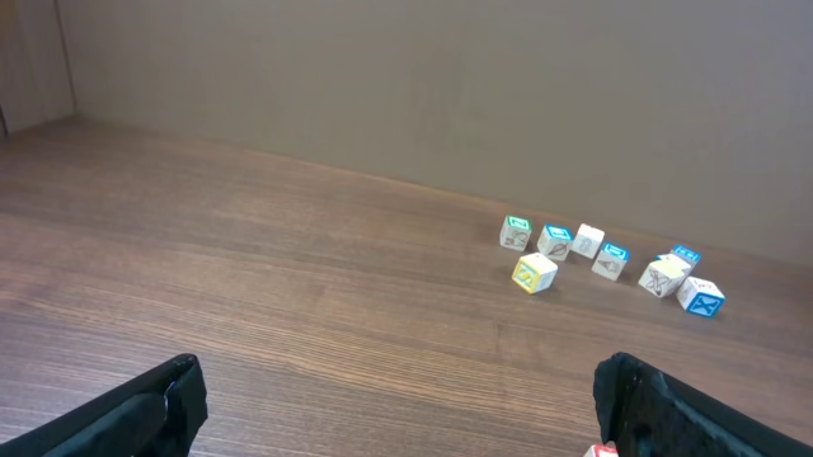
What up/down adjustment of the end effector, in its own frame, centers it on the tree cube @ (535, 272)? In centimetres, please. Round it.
Down by 16 cm
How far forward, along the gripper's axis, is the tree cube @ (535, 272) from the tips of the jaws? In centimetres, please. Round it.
29 cm
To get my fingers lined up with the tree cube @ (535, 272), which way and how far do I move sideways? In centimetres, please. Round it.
Right by 13 cm
